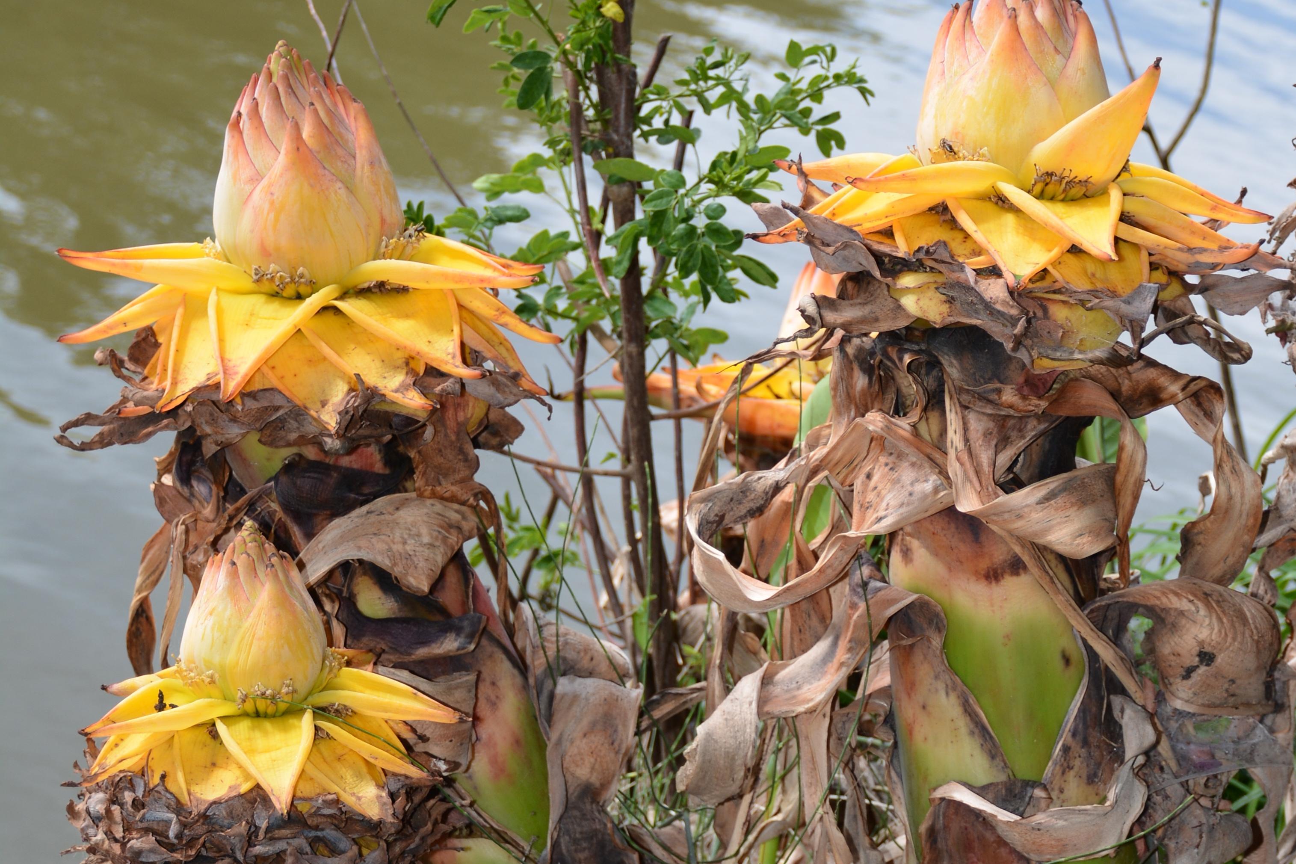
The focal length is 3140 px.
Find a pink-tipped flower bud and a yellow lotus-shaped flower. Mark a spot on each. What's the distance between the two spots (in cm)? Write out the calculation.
Pink-tipped flower bud: pixel (301, 181), depth ~ 139.6 cm
Yellow lotus-shaped flower: pixel (311, 271), depth ~ 140.6 cm
Gap in the image plane ~ 3.9 cm
Depth gap = 140.6 - 139.6 = 1.0 cm
Total distance = sqrt(gap in the image plane**2 + depth gap**2) = sqrt(3.9**2 + 1.0**2) = 4.0 cm
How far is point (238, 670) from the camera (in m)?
1.376
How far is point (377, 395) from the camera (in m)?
1.378
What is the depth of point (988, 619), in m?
1.450
